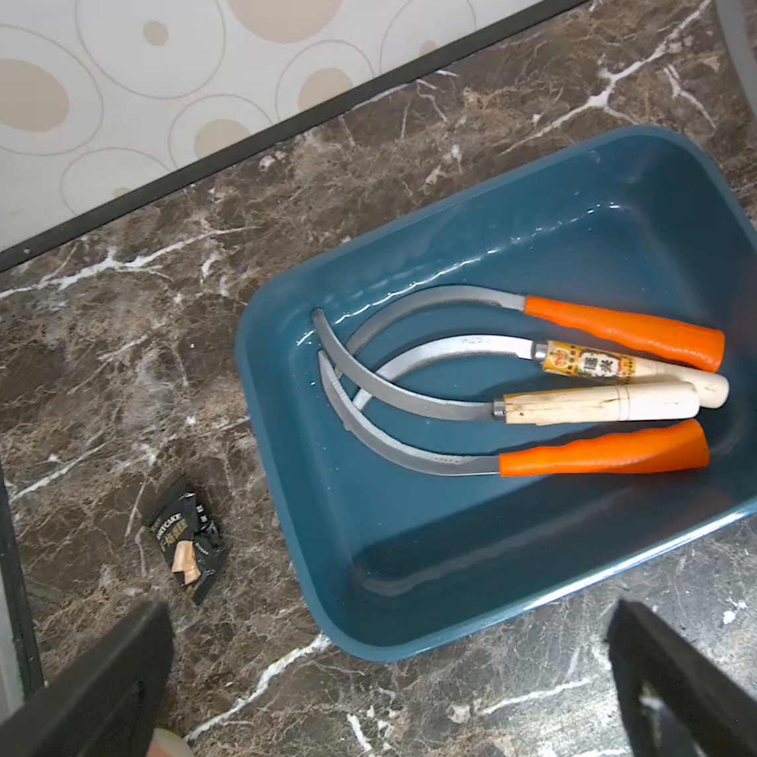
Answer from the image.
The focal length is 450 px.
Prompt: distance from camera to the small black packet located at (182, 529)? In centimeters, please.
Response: 33.9

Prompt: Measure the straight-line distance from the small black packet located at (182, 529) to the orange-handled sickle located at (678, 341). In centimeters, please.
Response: 39.5

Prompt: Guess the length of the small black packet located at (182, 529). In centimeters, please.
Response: 7.4

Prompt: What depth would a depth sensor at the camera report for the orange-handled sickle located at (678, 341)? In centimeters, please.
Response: 33.0

